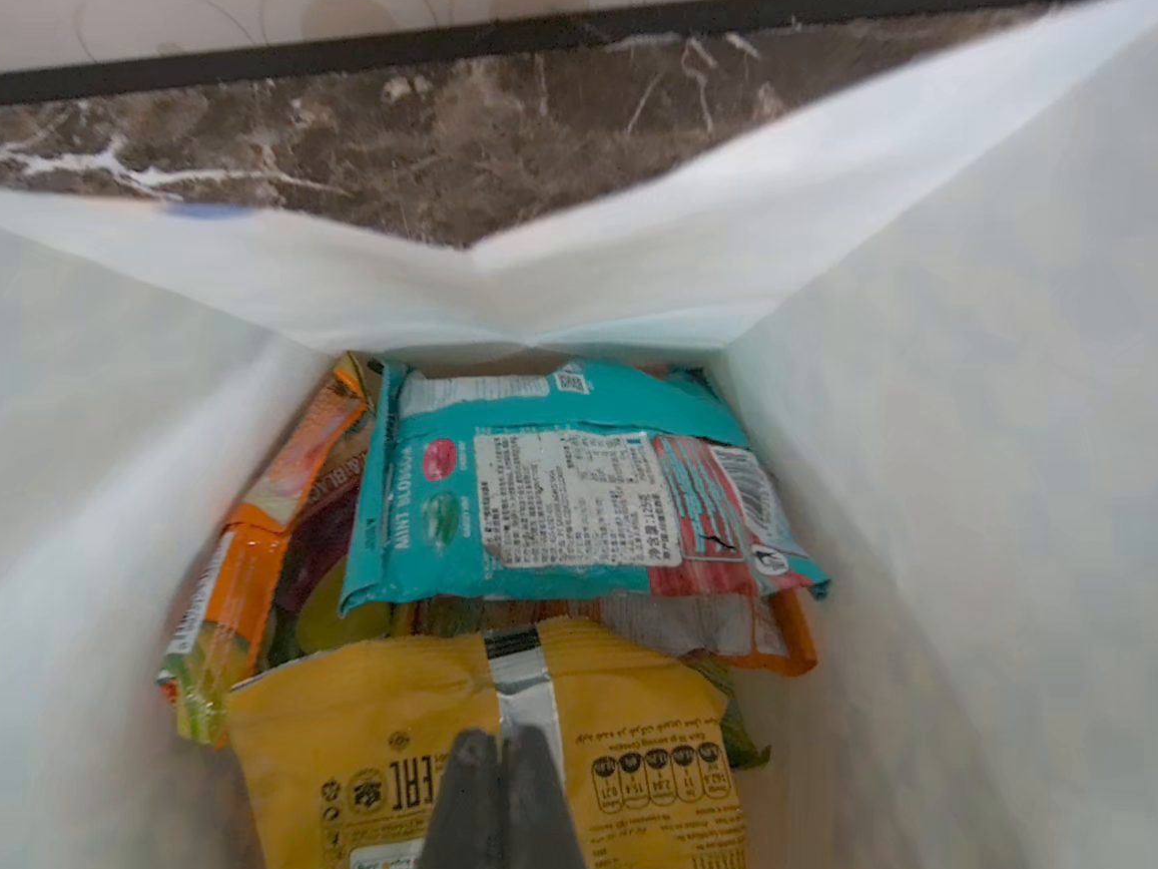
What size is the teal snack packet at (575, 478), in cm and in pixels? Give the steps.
Physical size ≈ 13.5 cm
Opposite edges: (364, 485), (767, 473)
Size in pixels = √((767 - 364)² + (485 - 473)²) = 403 px
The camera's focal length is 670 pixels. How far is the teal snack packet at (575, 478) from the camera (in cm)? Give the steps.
Distance = focal length · physical size / size in pixels = 670 · 13.5 / 403 = 22.4 cm
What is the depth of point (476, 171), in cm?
36.0
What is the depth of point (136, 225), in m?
0.11
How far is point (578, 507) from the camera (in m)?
0.20
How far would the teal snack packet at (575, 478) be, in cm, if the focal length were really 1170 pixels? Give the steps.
Distance = focal length · physical size / size in pixels = 1170 · 13.5 / 403 = 39.2 cm
